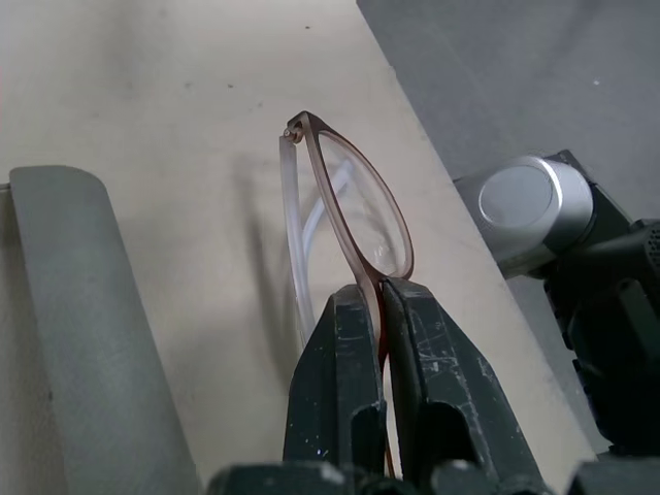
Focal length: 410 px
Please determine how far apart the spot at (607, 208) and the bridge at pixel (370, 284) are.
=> 27.9 centimetres
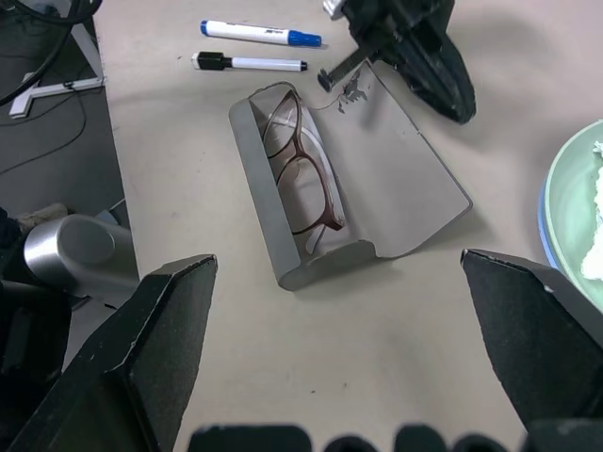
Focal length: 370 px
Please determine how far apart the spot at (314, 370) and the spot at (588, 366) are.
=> 15.4 centimetres
